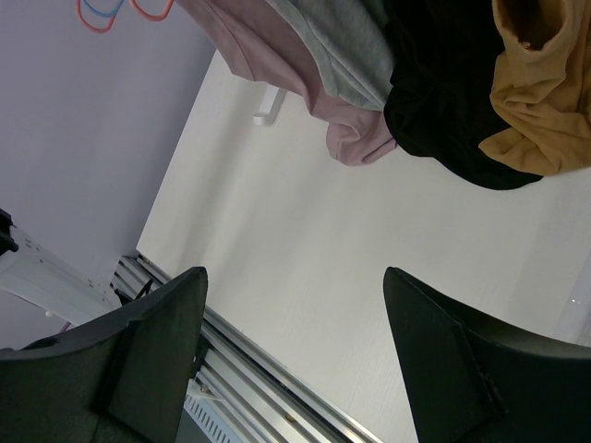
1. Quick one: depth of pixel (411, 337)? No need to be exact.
11 cm.
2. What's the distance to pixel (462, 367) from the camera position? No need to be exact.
8 cm.
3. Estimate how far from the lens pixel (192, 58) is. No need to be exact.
85 cm.
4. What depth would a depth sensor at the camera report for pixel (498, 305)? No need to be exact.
36 cm.
